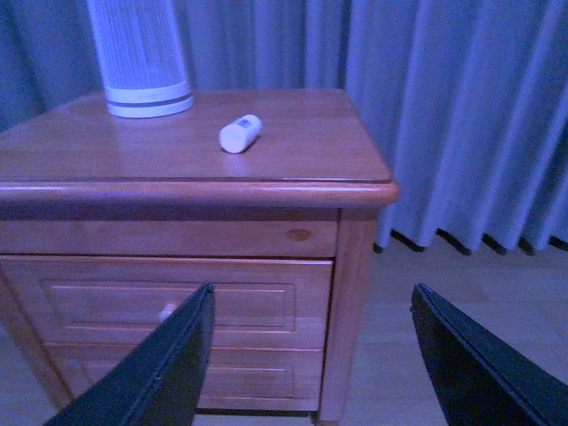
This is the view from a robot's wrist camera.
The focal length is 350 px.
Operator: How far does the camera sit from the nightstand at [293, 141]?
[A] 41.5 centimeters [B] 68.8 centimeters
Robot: A
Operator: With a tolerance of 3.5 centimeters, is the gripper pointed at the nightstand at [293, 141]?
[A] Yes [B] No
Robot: B
